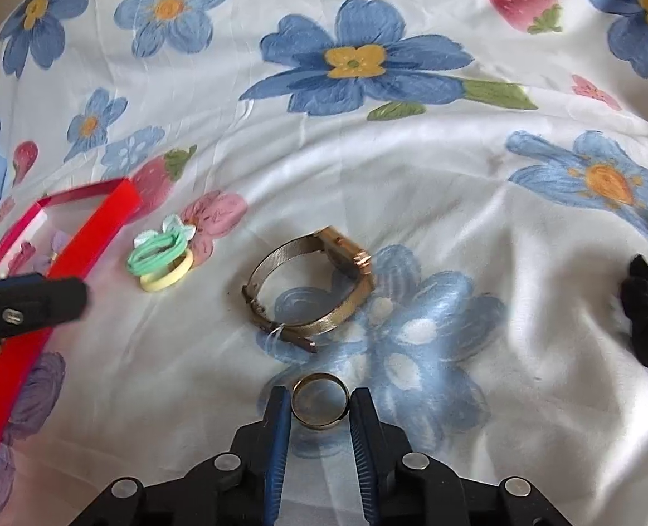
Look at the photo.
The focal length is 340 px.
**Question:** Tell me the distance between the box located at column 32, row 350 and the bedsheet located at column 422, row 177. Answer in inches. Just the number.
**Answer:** 11.0

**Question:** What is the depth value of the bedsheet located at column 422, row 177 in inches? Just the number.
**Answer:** 7.8

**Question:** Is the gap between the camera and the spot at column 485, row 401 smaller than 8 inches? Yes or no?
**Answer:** Yes

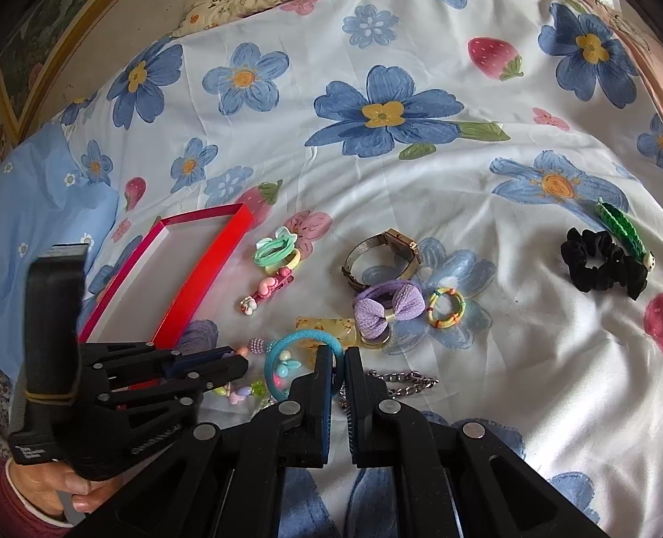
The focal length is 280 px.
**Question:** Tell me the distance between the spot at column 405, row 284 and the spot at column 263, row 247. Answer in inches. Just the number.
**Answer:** 6.4

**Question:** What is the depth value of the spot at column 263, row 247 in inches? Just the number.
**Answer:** 11.3

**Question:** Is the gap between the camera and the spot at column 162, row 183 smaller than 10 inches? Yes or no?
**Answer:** No

